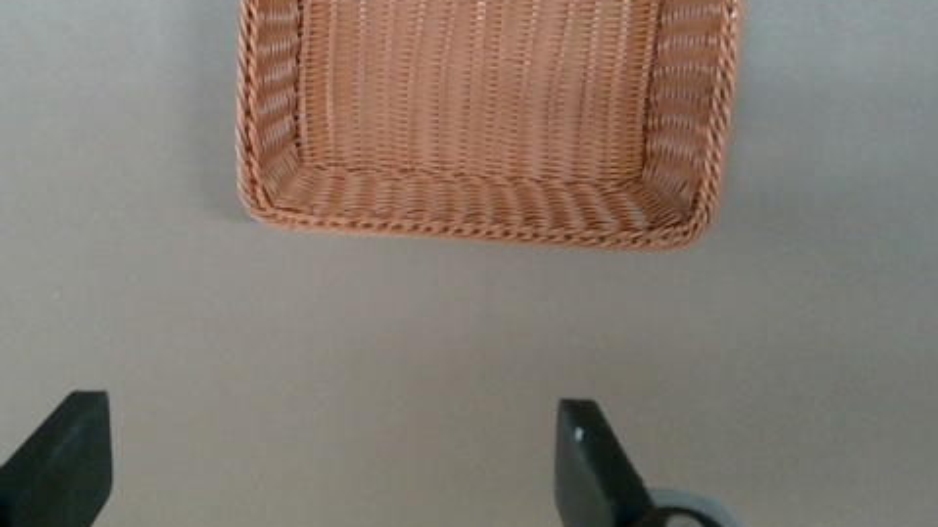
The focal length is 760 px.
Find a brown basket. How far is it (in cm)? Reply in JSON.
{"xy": [490, 61], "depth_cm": 58.4}
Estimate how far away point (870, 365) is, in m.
0.633
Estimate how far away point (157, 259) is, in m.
0.606
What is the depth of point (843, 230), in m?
0.614
